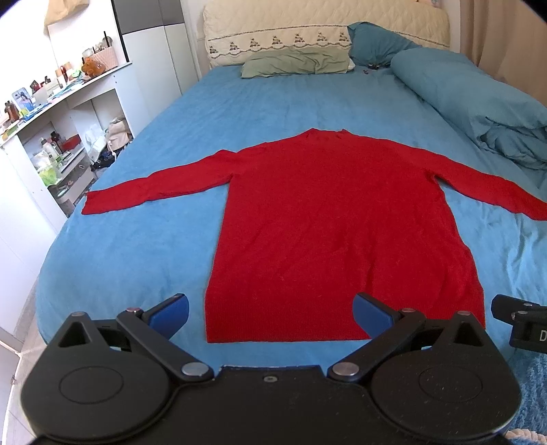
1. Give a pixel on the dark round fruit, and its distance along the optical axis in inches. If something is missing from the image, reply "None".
None
2. Quick one: depth of the red long-sleeved sweater located at (335, 219)? If something is missing from the image, reply "None".
16.5 in
3. Does the photo show a blue bed sheet? (yes/no)
yes
4. how far is it the spot at (242, 190) to the spot at (138, 86)
42.6 in
